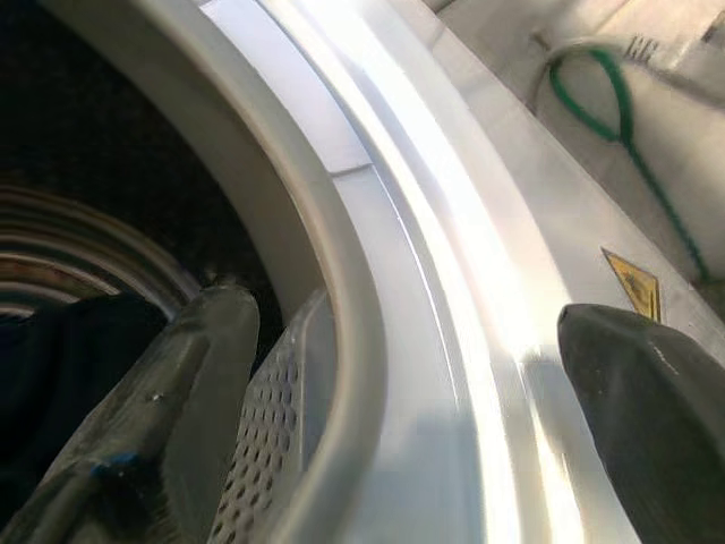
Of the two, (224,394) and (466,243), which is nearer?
(224,394)

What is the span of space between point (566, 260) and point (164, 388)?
0.157 metres

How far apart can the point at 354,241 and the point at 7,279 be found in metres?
0.563

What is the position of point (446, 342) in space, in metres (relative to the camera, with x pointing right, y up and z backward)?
(0.022, -0.020, -0.129)

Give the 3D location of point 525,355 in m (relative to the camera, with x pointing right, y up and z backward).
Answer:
(0.045, -0.024, -0.130)

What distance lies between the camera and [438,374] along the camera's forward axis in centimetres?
13.9

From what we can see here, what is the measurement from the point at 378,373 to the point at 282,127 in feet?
0.285

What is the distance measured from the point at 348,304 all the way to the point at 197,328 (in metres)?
0.060

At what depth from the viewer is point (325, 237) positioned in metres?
0.140

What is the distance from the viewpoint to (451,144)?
180 mm

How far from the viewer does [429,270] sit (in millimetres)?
145

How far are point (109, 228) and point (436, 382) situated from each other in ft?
1.764

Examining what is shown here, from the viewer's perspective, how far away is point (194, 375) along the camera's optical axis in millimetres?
67

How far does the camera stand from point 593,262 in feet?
0.601

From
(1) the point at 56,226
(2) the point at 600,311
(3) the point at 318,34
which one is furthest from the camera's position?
(1) the point at 56,226

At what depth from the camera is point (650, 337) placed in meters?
0.074

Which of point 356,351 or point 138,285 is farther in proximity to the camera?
point 138,285

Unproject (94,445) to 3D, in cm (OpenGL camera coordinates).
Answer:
(-3.4, -2.2, -5.7)

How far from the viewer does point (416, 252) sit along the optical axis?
153mm

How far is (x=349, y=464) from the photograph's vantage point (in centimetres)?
10.8

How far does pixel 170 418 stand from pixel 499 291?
0.355 ft

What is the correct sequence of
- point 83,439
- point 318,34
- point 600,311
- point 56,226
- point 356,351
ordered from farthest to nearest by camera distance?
point 56,226
point 318,34
point 356,351
point 600,311
point 83,439

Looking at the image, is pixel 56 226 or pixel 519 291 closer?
pixel 519 291
